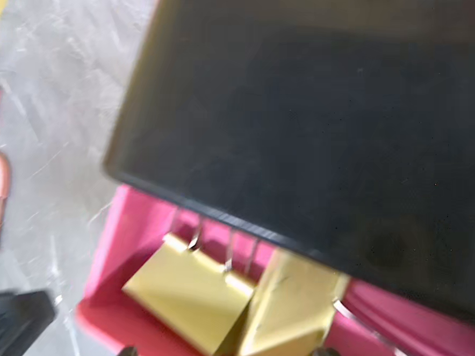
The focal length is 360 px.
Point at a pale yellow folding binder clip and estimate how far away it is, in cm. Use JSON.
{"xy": [291, 313], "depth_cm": 14.2}
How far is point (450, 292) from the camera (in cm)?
9.4
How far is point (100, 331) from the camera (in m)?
0.15
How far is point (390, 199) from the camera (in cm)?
10.4
